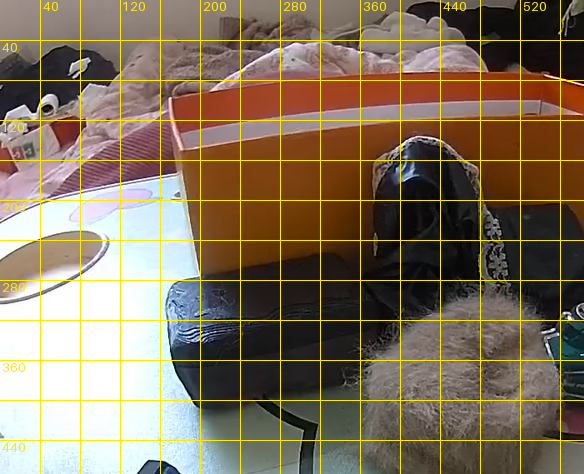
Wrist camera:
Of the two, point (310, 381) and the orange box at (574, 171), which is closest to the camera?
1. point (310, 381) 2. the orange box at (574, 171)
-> 1
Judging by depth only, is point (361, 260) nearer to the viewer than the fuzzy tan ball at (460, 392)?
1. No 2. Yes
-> 1
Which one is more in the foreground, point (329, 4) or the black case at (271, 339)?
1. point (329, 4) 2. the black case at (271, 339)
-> 2
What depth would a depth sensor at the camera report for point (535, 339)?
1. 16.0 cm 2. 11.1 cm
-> 2
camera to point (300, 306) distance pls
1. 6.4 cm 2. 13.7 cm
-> 2
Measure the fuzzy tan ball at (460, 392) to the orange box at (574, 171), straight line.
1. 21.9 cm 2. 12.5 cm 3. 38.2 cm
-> 2
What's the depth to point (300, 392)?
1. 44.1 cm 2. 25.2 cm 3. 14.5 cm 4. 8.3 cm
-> 3
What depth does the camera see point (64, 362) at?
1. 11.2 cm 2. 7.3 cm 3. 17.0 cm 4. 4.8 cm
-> 3
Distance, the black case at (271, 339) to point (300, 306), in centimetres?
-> 1.2 cm.
